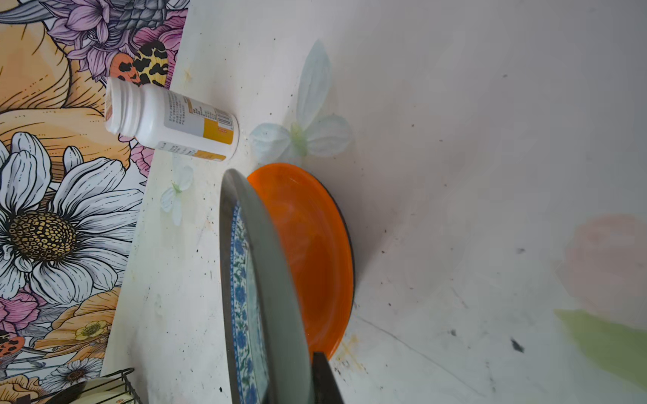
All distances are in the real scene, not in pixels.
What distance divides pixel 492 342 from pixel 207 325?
0.29 m

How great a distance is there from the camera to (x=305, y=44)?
215 millimetres

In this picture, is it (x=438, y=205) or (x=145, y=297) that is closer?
(x=438, y=205)

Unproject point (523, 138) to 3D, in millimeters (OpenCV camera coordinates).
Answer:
(91, -26, 128)

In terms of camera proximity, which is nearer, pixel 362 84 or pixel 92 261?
pixel 362 84

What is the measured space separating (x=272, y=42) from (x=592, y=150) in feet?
0.76

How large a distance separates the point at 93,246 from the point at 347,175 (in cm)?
52.7

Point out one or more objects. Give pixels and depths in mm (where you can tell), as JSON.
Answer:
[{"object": "blue-patterned plate", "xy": [259, 296]}, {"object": "small white pill bottle", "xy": [177, 125], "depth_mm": 213}, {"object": "orange plate", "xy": [307, 249]}]

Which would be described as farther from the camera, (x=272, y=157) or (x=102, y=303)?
(x=102, y=303)

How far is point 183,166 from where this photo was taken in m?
0.34

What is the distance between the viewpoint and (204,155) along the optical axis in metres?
0.25

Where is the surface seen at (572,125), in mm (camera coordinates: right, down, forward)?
(103, -30, 119)

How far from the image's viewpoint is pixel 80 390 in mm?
355

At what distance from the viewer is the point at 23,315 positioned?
1.357 feet

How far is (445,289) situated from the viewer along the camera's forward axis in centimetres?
14.1

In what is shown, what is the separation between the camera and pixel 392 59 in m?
0.17

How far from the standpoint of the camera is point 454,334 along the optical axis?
0.14 m

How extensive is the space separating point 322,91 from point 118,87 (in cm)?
15.5
